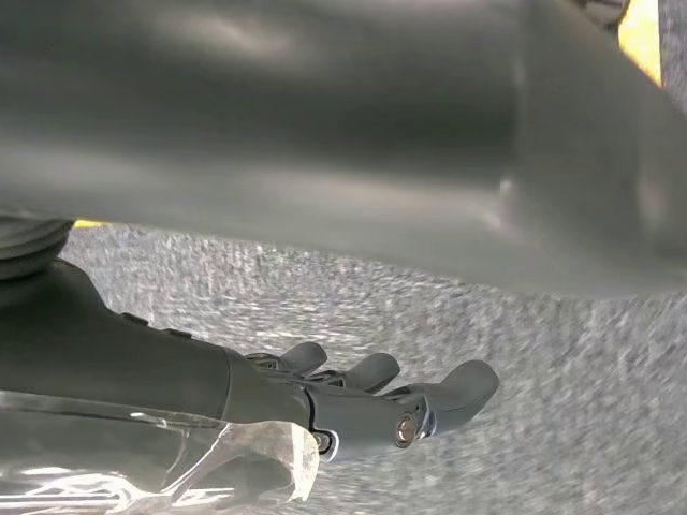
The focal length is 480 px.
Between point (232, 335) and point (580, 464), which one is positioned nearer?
point (580, 464)

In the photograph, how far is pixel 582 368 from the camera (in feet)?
2.10

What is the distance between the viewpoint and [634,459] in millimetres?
608

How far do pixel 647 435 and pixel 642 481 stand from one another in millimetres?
63

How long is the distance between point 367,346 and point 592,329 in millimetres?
348

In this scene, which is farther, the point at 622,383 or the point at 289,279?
the point at 289,279

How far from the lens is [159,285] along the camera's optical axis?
106.5cm

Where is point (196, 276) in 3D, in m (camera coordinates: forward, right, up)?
(1.007, -0.300, -0.039)

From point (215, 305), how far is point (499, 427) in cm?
58.5

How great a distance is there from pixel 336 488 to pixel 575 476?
15.62 inches

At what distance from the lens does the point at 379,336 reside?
79.7 cm

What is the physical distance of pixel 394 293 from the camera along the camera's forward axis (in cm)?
78.1

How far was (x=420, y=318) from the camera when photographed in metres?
0.76

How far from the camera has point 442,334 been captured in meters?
0.74

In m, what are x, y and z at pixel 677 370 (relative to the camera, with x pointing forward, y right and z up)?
(0.582, 0.424, -0.144)

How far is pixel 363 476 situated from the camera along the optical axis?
2.659 ft

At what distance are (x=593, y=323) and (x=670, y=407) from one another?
0.448ft

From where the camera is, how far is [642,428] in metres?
0.60

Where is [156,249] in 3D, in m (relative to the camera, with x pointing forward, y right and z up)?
(1.069, -0.406, 0.018)

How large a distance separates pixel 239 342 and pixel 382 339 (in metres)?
0.31
